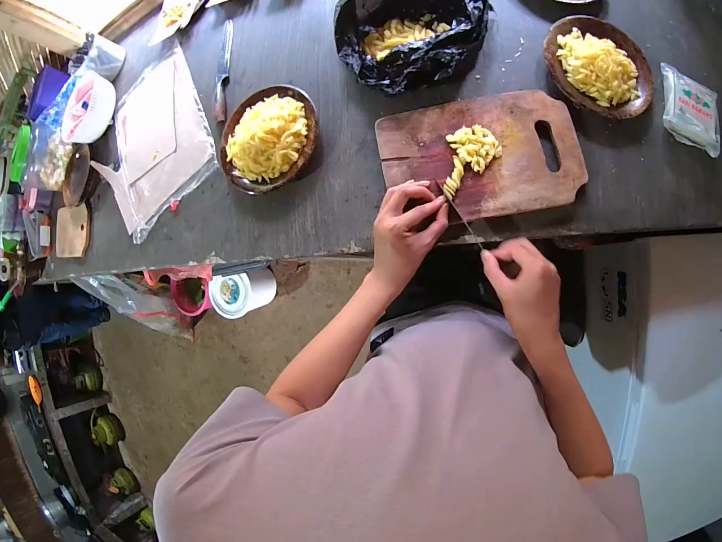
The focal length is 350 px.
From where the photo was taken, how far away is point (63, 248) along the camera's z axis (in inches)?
30.94

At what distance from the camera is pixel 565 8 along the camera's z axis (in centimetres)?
38.8

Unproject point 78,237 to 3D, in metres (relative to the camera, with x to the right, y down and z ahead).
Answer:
(-0.838, -0.090, 0.767)

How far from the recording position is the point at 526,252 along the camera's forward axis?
38.4cm

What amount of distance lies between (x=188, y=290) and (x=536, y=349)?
63.40 inches

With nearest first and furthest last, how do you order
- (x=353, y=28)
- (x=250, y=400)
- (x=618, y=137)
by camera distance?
(x=250, y=400), (x=618, y=137), (x=353, y=28)

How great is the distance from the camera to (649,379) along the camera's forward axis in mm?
459

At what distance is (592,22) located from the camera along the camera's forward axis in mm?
363

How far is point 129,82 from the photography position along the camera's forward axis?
71.3 centimetres

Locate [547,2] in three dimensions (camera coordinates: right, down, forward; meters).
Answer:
(0.316, -0.468, 0.399)

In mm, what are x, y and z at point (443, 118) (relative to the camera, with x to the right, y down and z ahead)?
(119, -223, 462)

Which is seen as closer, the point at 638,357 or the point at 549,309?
the point at 549,309

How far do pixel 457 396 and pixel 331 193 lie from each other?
35.5cm

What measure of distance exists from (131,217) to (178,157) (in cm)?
20.5

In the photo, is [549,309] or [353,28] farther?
[353,28]

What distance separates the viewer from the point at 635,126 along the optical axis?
0.380 meters

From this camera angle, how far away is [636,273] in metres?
0.518

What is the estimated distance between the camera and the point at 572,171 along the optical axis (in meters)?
0.406

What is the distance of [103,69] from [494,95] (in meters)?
1.073

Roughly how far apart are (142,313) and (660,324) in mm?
1785

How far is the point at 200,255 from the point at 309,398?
0.354 m

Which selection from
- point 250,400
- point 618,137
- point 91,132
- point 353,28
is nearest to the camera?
point 250,400

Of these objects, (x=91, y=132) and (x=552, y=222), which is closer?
(x=552, y=222)
